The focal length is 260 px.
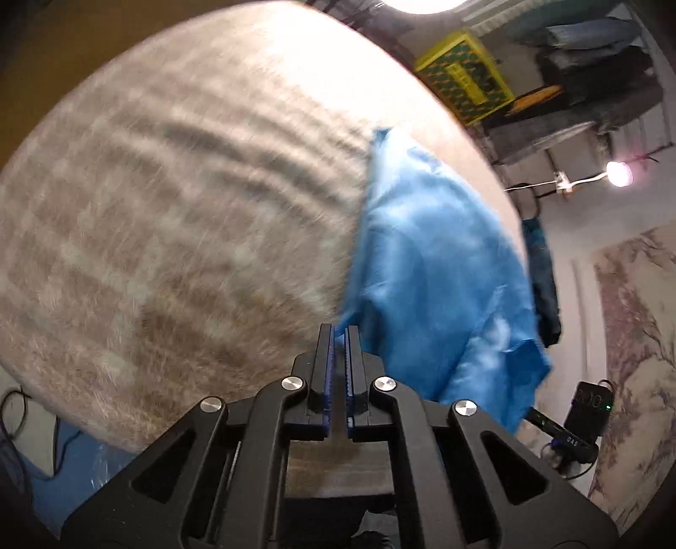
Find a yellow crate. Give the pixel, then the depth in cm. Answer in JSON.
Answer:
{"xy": [465, 80], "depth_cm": 74.3}

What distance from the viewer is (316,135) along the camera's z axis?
221 mm

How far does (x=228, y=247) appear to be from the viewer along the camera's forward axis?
142 mm

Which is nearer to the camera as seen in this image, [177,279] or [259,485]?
[259,485]

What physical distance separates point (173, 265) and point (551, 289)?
2.710 feet

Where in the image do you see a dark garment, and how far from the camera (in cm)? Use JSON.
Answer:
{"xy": [543, 275], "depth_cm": 56.1}

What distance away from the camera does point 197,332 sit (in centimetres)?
11.8

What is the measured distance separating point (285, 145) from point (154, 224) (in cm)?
12.5

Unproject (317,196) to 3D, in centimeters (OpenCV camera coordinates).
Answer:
(-1.7, -5.6, 19.7)

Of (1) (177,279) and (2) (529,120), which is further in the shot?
(2) (529,120)

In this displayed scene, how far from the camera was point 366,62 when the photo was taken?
34.4cm

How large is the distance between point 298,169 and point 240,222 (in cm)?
7.3

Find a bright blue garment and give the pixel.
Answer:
(431, 262)

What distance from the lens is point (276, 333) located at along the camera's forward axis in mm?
144

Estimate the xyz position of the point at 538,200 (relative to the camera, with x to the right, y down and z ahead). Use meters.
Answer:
(1.163, -0.398, 1.158)

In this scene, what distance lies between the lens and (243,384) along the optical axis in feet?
0.41

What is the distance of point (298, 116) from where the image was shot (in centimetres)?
21.6

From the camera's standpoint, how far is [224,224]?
145mm

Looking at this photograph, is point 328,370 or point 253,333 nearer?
point 328,370

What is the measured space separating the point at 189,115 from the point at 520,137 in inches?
43.25

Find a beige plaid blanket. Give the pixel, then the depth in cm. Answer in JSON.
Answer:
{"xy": [169, 211], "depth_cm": 12.4}
